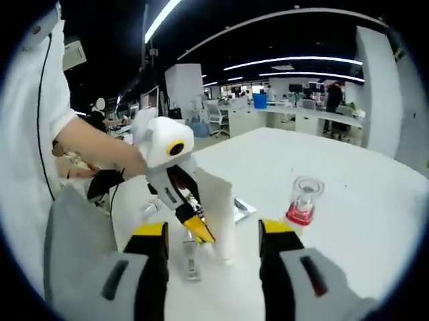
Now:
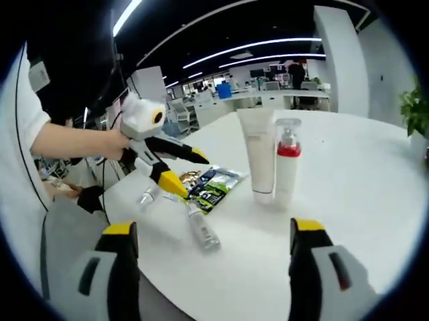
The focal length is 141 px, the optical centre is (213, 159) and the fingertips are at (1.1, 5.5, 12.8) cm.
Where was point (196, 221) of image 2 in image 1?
[186, 250]
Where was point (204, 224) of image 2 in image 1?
[193, 256]
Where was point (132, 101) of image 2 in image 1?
[146, 121]
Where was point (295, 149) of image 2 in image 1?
[306, 217]
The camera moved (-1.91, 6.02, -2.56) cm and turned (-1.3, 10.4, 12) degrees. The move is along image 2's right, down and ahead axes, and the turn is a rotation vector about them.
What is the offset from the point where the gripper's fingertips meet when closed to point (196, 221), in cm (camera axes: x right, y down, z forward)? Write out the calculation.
Same point in image 1: (186, 250)
Lens distortion: too large to triangulate
Depth: about 23.9 cm
Right of the camera: about -3.2 cm
Down from the camera: about 11.3 cm
From the fingertips = (right, down, depth) - fingertips = (-3.2, 11.3, 23.9) - (1.1, 5.5, 12.8) = (-4.3, 5.8, 11.1) cm
Between the fingers? no
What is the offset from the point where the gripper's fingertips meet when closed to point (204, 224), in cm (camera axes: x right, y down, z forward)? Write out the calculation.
Same point in image 1: (193, 256)
Lens distortion: too large to triangulate
Depth: about 22.6 cm
Right of the camera: about -1.5 cm
Down from the camera: about 11.2 cm
From the fingertips = (right, down, depth) - fingertips = (-1.5, 11.2, 22.6) - (1.1, 5.5, 12.8) = (-2.6, 5.7, 9.8) cm
Between the fingers? no
